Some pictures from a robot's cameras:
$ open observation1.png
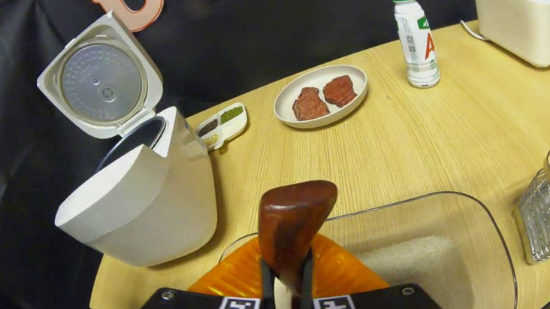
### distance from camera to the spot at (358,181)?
30.8 cm

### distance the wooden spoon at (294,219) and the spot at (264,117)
48.6 cm

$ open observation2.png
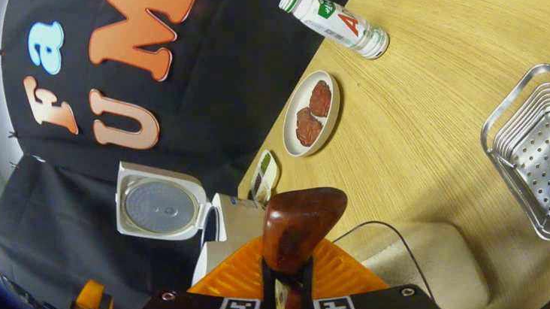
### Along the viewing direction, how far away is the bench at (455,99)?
21.4 cm

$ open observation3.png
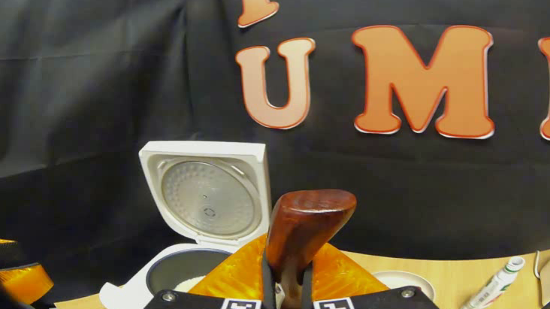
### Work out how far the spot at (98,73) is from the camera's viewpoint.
74.8 cm

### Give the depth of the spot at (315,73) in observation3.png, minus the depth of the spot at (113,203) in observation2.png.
-37.0 cm

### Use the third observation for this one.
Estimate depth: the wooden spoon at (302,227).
8.3 cm

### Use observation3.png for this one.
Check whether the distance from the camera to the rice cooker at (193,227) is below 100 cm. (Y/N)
Y

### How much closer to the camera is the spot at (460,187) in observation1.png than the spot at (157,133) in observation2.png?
60.3 cm

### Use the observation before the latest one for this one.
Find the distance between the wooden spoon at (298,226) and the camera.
8.5 cm

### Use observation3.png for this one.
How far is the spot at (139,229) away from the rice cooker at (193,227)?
66.4 cm

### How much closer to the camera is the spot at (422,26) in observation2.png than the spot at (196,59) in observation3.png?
64.8 cm

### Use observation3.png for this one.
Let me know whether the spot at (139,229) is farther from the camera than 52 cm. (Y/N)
Y

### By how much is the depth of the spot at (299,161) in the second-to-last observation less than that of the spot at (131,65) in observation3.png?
27.5 cm

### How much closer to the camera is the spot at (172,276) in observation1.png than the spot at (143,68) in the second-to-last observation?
28.1 cm

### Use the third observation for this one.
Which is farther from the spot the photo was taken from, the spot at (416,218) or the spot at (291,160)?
the spot at (291,160)

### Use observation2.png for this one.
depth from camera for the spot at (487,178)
16.7 cm

